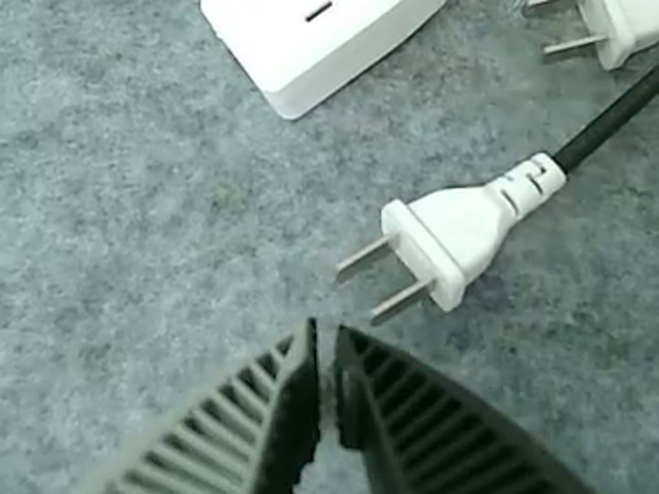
**camera to point (95, 417) distance pls
[mm] Answer in a sentence.**
Along the camera's viewing axis, point (95, 417) is 150 mm out.

**checking depth order, point (635, 289) or point (380, 371) nearer the camera? Answer in a sentence.**
Of the two, point (635, 289) and point (380, 371), the one nearest the camera is point (380, 371).

**Tell me the distance between point (380, 371) and point (635, 289). [mm] Answer in a sentence.**
Point (380, 371) and point (635, 289) are 63 mm apart.

**What's the depth to point (317, 217) (mm)? Answer in a sentence.**
The depth of point (317, 217) is 154 mm.

**What's the camera depth reading for point (410, 67) (mm)? Answer in a sentence.**
Point (410, 67) lies at roughly 159 mm from the camera.

**What is the depth value of point (127, 39) (mm)? Answer in a sentence.**
Point (127, 39) is at a depth of 166 mm.

